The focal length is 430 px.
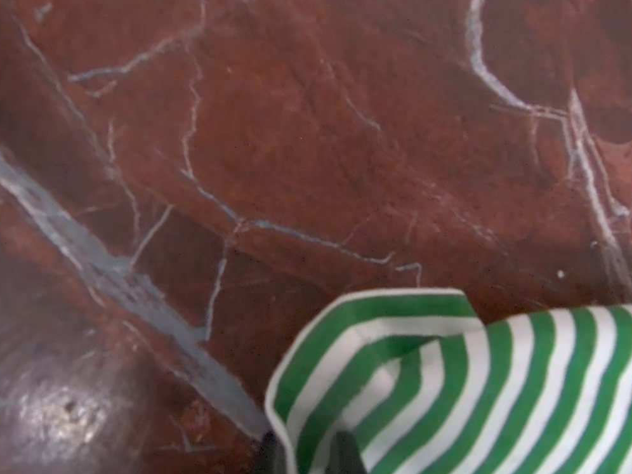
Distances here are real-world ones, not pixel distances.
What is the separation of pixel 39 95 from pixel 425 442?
4.19 inches

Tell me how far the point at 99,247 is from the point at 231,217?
0.027 m

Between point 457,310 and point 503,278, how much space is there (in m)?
0.015

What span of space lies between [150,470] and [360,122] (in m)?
0.085

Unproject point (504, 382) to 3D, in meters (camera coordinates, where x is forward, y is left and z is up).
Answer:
(0.100, -0.043, -0.031)

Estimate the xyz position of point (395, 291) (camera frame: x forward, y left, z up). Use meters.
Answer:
(0.101, -0.019, -0.012)

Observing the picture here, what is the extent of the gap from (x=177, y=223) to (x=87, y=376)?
0.035 meters

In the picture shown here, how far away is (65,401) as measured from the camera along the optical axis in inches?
3.55

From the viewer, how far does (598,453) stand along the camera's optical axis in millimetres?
111

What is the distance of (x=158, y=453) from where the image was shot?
9.5 centimetres

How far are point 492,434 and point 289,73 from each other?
0.090 m

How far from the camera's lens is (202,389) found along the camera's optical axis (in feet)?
0.313

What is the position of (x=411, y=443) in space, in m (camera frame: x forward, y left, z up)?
(0.099, -0.022, -0.043)

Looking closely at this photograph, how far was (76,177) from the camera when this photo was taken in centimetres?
8.5

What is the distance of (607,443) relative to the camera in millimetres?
111

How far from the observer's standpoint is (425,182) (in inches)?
3.93

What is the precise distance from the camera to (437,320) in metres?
0.101

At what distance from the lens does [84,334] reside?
8.9 centimetres
